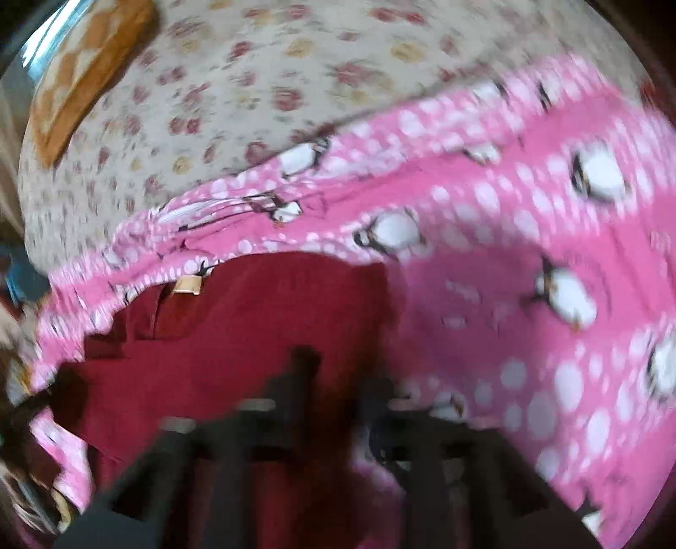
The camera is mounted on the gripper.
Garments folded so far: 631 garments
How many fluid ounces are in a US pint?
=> There are 16 US fluid ounces in a US pint.
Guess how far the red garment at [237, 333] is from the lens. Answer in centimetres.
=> Its depth is about 14.9 cm.
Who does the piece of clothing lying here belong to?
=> I can't tell who owns it from a photo.
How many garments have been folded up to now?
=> So far, 631 garments have been folded.
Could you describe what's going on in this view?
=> A dark gripper reaches in from the bottom of the view toward a piece of deep red cloth. The cloth lies on a bright pink, patterned fabric, with a pale floral surface behind it. The picture is somewhat blurry.
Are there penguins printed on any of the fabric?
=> Yes, on the pink fabric.
